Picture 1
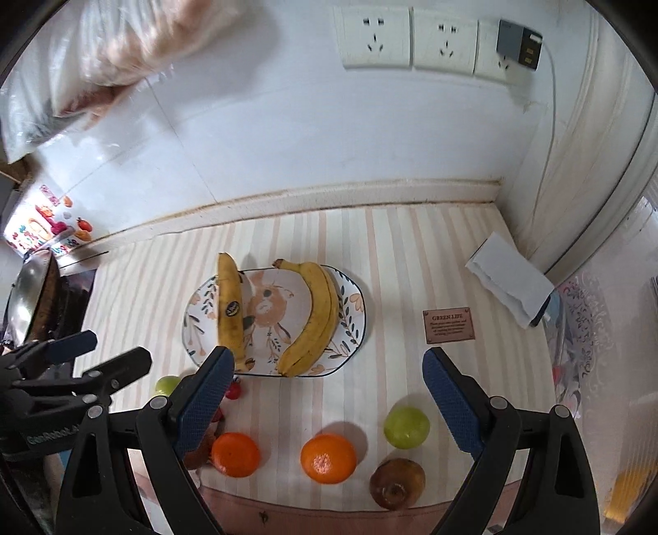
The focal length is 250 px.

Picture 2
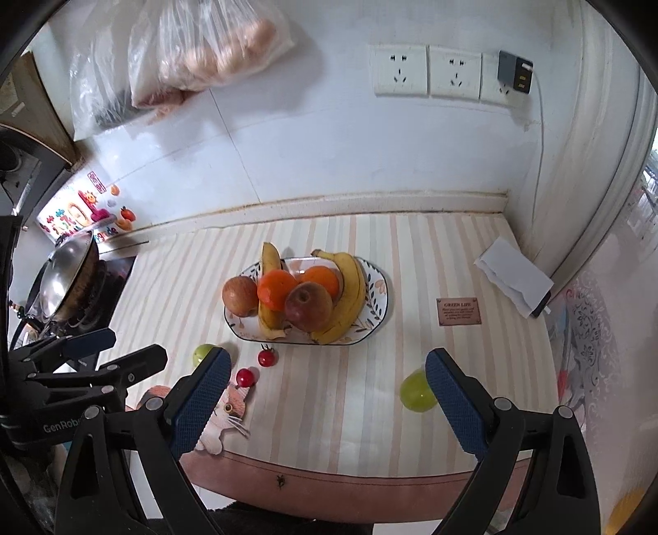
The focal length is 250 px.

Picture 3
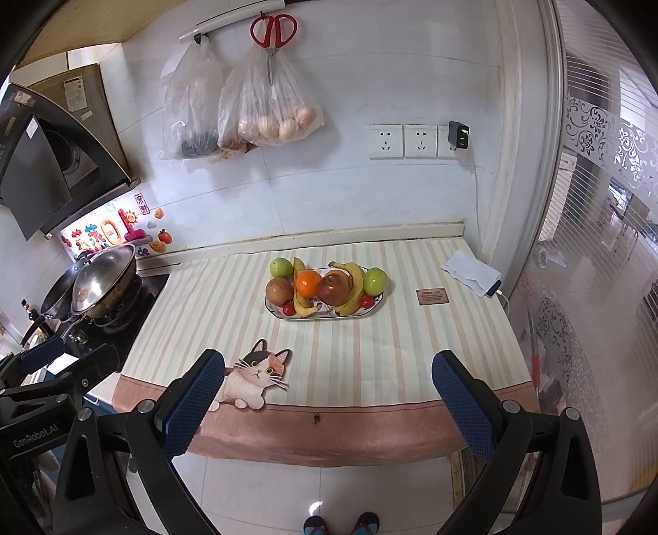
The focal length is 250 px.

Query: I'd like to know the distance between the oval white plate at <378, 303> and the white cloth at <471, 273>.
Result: Straight line: 26.6cm.
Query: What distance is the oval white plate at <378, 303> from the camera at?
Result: 54.7cm.
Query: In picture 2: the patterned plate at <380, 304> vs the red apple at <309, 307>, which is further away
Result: The patterned plate is the more distant one.
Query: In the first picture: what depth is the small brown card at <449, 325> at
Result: It's 32.5cm away.
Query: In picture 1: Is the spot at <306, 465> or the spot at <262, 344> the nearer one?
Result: Pretty sure it's the spot at <306, 465>.
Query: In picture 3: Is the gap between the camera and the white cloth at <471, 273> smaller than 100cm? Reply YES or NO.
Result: YES.
